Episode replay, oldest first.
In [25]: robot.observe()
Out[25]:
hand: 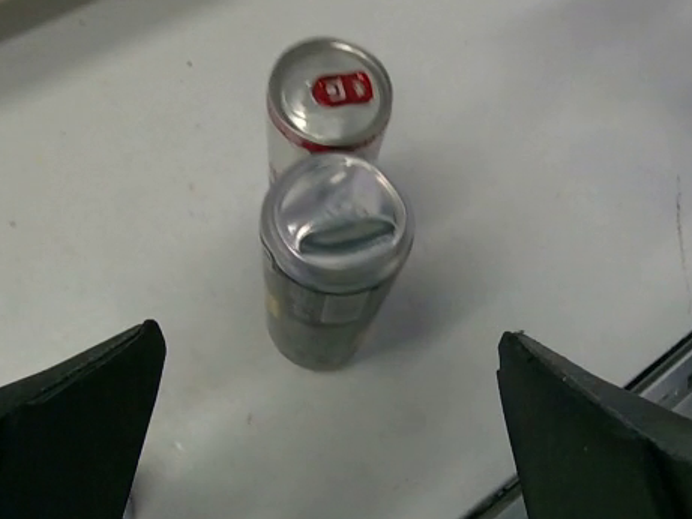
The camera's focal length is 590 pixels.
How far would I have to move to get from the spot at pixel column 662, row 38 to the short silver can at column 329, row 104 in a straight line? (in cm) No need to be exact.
About 34 cm
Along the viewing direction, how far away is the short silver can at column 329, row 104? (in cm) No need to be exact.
About 24 cm
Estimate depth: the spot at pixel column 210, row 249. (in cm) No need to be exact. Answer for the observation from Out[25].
About 35 cm
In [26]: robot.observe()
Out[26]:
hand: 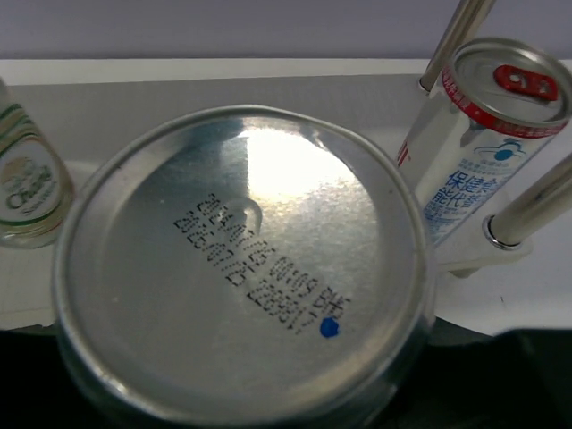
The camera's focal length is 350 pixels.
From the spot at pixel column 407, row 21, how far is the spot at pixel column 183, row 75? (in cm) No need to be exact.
About 28 cm
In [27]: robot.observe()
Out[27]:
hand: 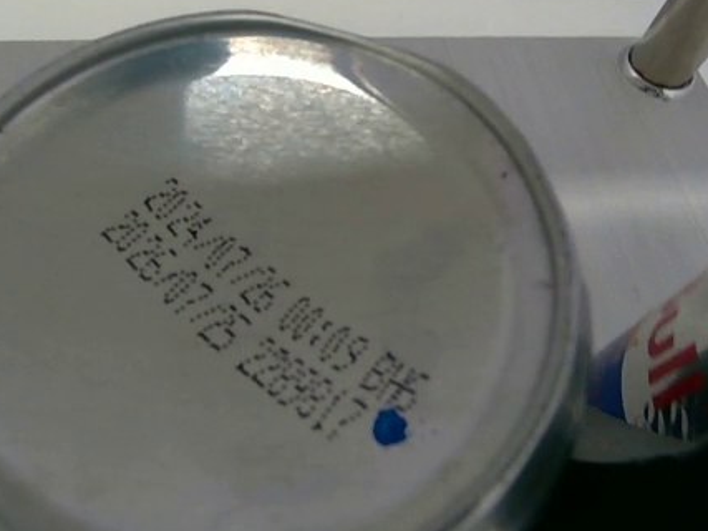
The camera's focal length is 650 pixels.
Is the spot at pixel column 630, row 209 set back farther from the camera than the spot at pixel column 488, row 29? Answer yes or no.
No
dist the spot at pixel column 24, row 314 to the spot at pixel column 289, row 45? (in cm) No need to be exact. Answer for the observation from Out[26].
About 39 cm
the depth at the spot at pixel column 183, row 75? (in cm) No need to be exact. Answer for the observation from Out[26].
About 40 cm
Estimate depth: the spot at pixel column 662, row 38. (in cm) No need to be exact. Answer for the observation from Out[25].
About 44 cm
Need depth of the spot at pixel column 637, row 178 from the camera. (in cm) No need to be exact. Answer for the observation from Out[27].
About 24 cm
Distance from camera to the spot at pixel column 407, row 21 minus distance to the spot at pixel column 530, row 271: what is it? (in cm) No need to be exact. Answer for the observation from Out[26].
About 11 cm
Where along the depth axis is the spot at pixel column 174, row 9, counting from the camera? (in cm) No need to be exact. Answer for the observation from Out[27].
About 32 cm
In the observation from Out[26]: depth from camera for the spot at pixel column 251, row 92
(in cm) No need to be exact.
About 31 cm
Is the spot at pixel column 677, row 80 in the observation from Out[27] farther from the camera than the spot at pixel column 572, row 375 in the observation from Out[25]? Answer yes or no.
Yes
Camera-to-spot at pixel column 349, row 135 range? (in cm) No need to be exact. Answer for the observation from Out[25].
About 24 cm
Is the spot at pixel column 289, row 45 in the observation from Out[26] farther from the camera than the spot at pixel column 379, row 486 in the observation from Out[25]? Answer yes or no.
Yes
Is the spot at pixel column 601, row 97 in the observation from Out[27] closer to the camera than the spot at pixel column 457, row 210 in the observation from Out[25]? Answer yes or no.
Yes
